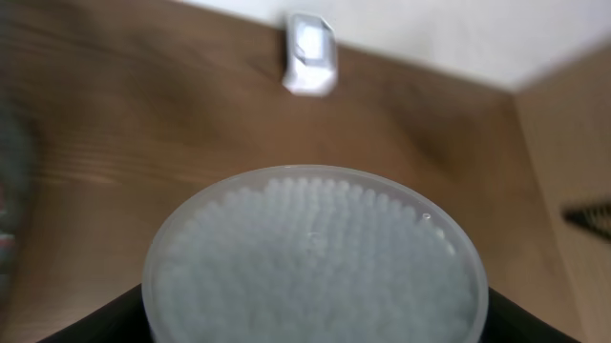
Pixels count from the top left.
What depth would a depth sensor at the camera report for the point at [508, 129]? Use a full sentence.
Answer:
The image puts the point at [508, 129] at a depth of 948 millimeters.
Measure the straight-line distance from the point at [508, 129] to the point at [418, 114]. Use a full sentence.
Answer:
The distance of the point at [508, 129] from the point at [418, 114] is about 379 millimeters.
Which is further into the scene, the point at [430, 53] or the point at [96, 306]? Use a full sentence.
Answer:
Between the point at [430, 53] and the point at [96, 306], the one lying at greater depth is the point at [430, 53].
